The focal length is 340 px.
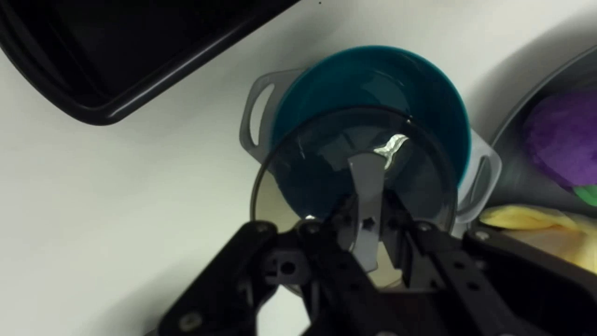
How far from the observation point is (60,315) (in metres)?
0.35

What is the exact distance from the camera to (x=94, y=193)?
11.94 inches

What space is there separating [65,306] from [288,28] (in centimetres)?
34.5

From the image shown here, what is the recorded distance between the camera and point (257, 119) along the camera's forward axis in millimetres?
204

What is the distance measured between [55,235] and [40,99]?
126 mm

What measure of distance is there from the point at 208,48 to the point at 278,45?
0.170ft

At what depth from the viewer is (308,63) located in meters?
0.26

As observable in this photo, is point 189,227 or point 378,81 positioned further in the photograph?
point 189,227

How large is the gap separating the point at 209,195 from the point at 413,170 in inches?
7.29

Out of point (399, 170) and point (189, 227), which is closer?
point (399, 170)

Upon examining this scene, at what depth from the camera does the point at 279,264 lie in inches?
4.25

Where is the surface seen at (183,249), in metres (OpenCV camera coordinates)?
(-0.107, 0.075, 0.317)

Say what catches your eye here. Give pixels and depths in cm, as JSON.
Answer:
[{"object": "blue pot", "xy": [373, 60], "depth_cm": 20.6}, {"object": "lid", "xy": [317, 163], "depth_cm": 18.4}]

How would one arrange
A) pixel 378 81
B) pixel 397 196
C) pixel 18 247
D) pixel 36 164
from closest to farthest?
pixel 397 196 → pixel 378 81 → pixel 36 164 → pixel 18 247

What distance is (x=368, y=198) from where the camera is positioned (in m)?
0.16

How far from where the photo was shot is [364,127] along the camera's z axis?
175 millimetres

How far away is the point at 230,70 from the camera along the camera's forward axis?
264mm

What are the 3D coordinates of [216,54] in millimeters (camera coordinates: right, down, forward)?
(-59, -81, 241)
